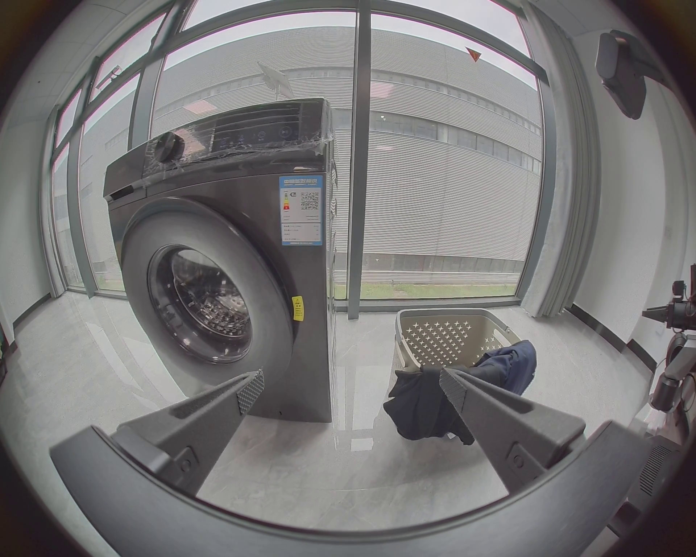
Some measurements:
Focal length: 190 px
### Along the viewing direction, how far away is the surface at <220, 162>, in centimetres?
Close to 23.4 centimetres.

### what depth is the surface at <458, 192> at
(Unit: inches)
Around 39.4 inches.

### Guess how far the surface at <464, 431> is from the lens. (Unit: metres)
About 0.378 metres from the camera.

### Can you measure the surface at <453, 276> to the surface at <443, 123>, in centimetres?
That's roughly 99.5 centimetres.

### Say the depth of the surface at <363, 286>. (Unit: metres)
1.216 metres from the camera.

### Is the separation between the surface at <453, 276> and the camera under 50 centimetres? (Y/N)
N

